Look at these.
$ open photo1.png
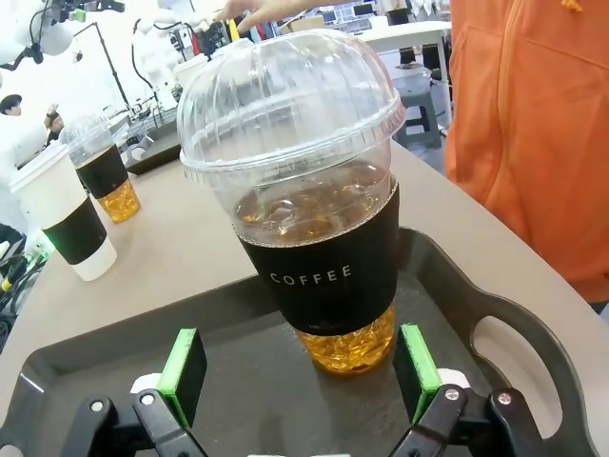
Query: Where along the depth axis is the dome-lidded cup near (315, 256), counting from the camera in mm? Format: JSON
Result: {"result_mm": 129}
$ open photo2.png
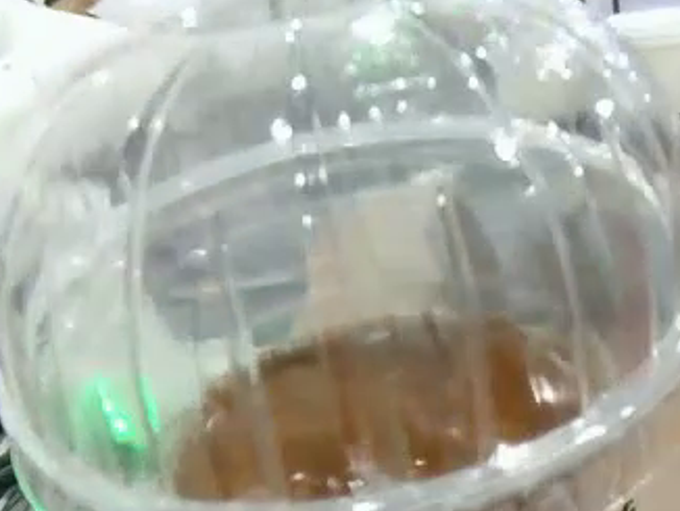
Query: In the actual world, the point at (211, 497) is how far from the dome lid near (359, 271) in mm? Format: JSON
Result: {"result_mm": 27}
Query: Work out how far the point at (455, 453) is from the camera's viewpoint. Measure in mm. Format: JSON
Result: {"result_mm": 70}
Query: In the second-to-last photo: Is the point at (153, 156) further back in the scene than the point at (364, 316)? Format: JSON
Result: {"result": true}
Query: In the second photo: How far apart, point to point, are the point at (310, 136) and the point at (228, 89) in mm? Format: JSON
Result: {"result_mm": 12}
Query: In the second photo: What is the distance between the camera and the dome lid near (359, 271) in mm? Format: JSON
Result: {"result_mm": 75}
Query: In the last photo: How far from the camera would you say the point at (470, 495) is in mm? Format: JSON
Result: {"result_mm": 66}
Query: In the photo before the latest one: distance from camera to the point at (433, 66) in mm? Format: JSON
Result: {"result_mm": 3635}
